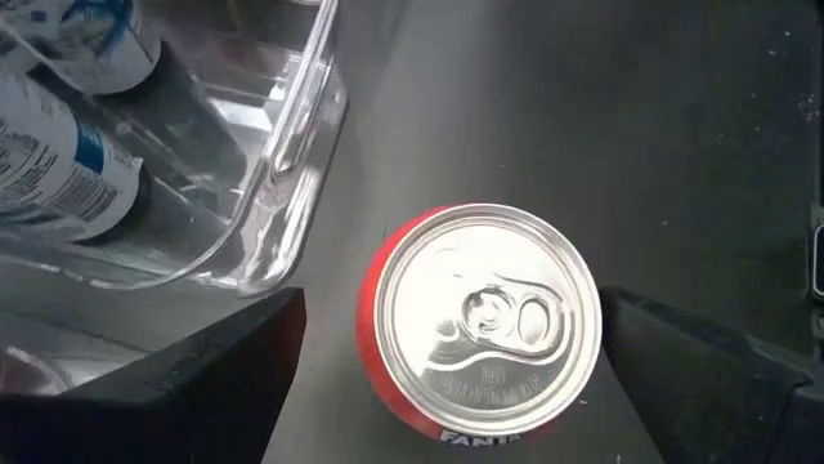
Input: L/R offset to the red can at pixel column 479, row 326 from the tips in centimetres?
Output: right: 0.5 cm
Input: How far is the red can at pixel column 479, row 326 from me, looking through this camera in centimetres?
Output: 9.8 cm
